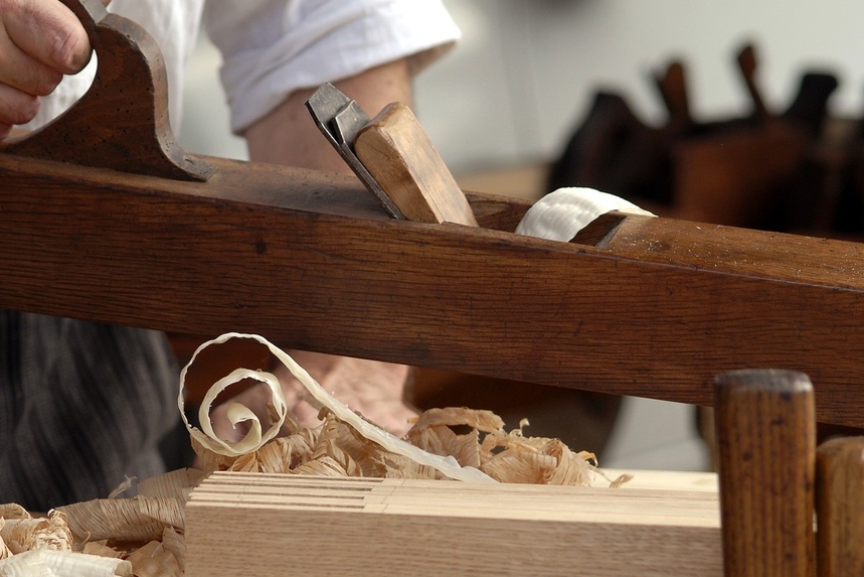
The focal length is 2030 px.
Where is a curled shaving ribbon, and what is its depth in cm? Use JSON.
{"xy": [280, 414], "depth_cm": 105.7}
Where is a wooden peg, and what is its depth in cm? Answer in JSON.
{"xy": [768, 544], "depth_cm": 85.7}
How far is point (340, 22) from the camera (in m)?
1.360
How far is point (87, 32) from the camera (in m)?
1.037
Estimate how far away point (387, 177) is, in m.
1.018
